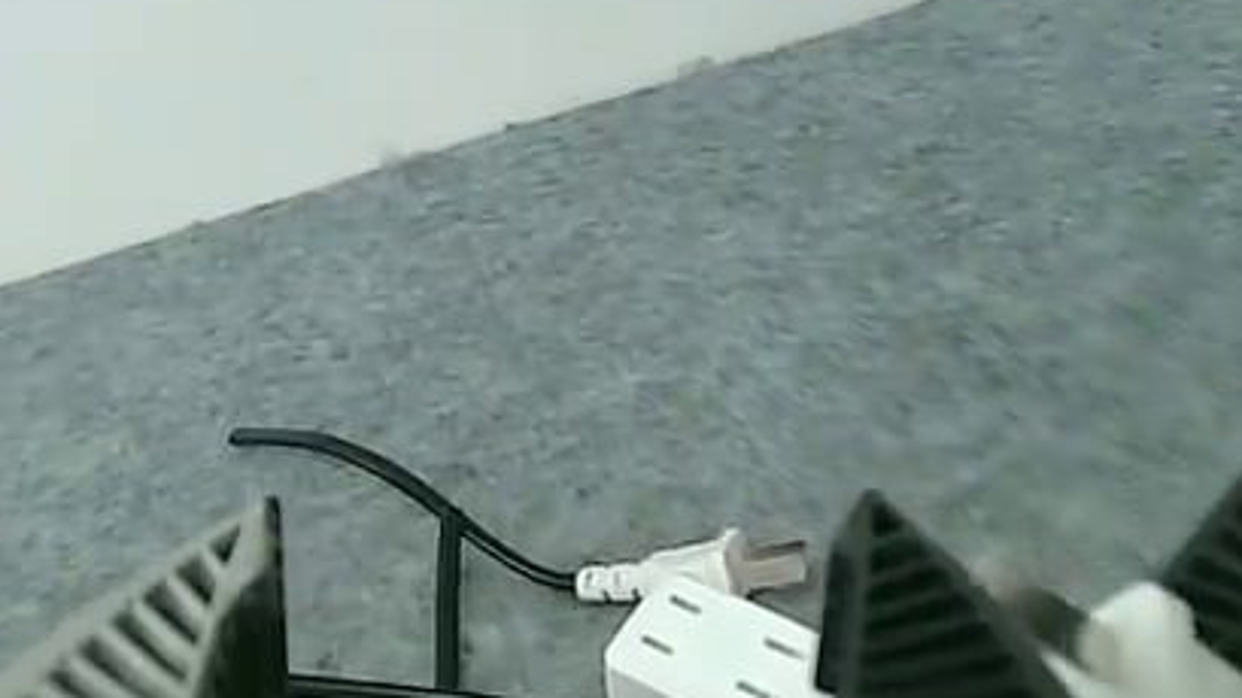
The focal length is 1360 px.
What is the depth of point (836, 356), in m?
0.373
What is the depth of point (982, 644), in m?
0.099
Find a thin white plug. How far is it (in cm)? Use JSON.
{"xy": [742, 565], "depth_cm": 30.9}
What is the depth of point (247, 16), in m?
0.456
